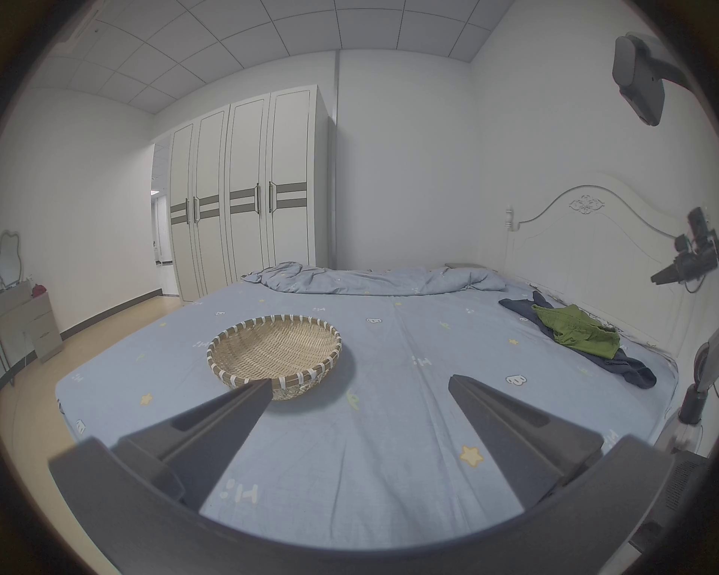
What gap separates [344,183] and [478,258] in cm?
158.3

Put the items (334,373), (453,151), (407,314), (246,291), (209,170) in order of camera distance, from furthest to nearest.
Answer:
1. (453,151)
2. (209,170)
3. (246,291)
4. (407,314)
5. (334,373)

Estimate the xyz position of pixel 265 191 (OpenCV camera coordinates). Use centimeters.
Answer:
(-73.3, -73.5, 130.9)

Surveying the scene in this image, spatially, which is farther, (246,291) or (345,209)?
(345,209)

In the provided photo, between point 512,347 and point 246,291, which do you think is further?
point 246,291

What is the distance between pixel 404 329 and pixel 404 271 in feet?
2.00

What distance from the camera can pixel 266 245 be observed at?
4.694 feet

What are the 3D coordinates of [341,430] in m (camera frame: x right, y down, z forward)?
(-0.030, 0.226, 0.260)

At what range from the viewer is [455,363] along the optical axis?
418 millimetres

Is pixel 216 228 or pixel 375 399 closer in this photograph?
pixel 375 399

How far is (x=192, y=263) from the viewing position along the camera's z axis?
1.49 m

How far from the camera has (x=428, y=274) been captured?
1056 millimetres

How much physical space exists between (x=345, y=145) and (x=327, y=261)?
1169mm

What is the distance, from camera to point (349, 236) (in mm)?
1885

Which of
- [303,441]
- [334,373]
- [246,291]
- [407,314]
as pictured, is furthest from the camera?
[246,291]

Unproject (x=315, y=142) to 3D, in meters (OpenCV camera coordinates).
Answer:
(-0.341, -1.105, 1.242)

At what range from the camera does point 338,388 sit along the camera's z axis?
0.35m

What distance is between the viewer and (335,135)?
1.60m

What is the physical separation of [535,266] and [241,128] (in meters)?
2.45

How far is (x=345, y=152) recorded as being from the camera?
1.65 m

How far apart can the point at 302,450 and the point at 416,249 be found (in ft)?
6.20

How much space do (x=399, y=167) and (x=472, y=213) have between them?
880 millimetres

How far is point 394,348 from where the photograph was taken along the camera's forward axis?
487 millimetres
